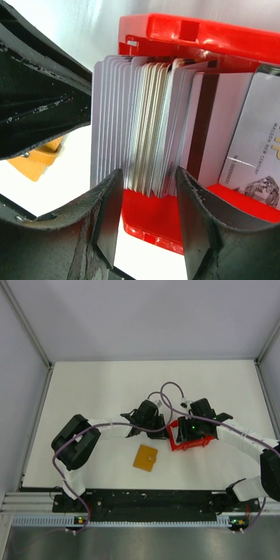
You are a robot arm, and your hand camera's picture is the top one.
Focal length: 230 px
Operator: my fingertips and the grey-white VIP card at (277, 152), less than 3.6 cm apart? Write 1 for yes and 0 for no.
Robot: 0
